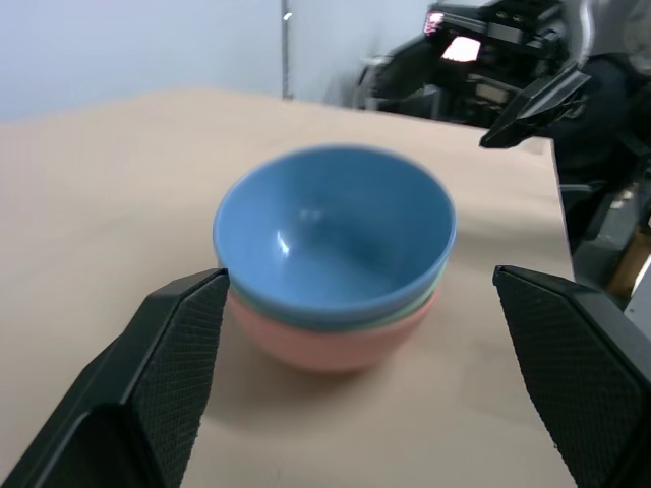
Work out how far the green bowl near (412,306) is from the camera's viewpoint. 0.200 m
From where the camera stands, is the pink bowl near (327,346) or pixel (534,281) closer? Pixel (534,281)
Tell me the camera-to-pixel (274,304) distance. 0.185 m
